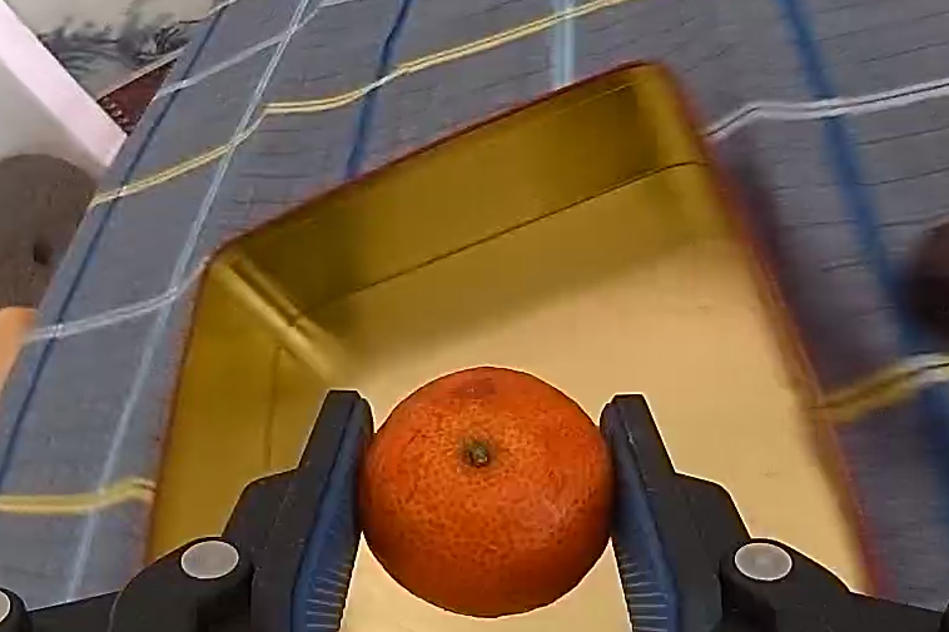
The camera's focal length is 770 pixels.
**In pixel coordinates, is x of the orange mandarin located at (483, 488) minus x of the stool located at (9, 234) negative or positive? Answer in JSON.**
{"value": "positive"}

**If x runs from the photo's left edge rightward, is the orange mandarin located at (483, 488)'s x minus the stool located at (9, 234)'s x positive? Answer in JSON.**
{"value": "yes"}

**In a depth map coloured red for near and blue for far, would the stool located at (9, 234) be redder than the orange mandarin located at (483, 488)? Answer in JSON.**
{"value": "no"}

**With equal real widths, which would appear narrower in the image: the stool located at (9, 234) or the orange mandarin located at (483, 488)? Answer in JSON.**
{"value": "the stool"}

